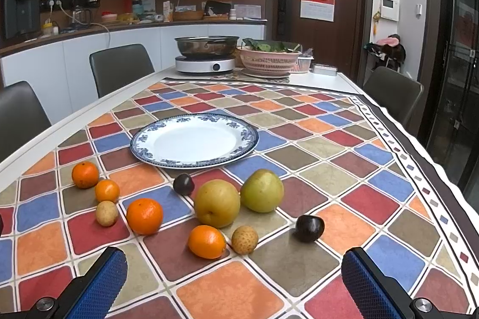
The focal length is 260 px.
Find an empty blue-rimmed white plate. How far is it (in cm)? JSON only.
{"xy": [142, 144], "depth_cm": 41.7}
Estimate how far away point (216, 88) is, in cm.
77.6
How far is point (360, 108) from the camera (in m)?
0.670
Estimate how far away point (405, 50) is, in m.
1.697
